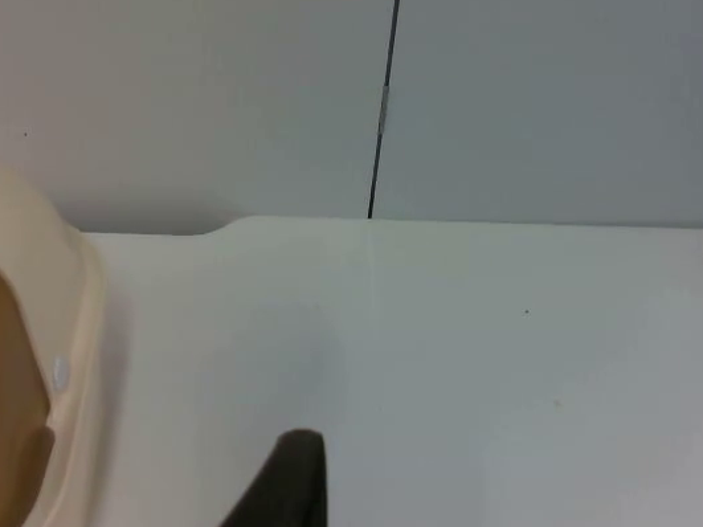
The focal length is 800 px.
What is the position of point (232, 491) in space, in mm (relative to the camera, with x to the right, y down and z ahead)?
(-80, 153, 542)

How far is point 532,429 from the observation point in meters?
0.598

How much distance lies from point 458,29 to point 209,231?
29.8 centimetres

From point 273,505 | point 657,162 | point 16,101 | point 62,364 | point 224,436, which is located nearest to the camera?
point 273,505

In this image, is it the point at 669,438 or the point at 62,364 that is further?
the point at 669,438

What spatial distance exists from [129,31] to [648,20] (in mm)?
386

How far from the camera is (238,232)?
2.388ft

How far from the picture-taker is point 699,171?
0.729 m

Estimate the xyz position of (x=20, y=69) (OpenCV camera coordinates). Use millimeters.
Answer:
(-251, -147, 621)

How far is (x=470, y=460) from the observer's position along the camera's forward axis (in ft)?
1.884

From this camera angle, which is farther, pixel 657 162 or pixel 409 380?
pixel 657 162

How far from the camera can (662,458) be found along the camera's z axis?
588 millimetres

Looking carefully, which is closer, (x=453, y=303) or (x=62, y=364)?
(x=62, y=364)

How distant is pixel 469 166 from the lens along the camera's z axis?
71.1 centimetres

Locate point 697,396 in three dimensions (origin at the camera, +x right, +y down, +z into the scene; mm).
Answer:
(270, 104, 632)

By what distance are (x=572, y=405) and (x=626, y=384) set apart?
2.10 inches

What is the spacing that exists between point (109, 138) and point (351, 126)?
0.200 meters

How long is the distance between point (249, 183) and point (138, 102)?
0.119 metres

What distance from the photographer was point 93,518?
0.522m

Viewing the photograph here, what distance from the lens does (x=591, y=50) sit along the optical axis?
627 mm

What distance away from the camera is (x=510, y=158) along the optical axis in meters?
0.706

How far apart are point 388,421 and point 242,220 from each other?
0.815ft

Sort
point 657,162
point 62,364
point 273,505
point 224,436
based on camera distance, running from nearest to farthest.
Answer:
point 273,505 → point 62,364 → point 224,436 → point 657,162
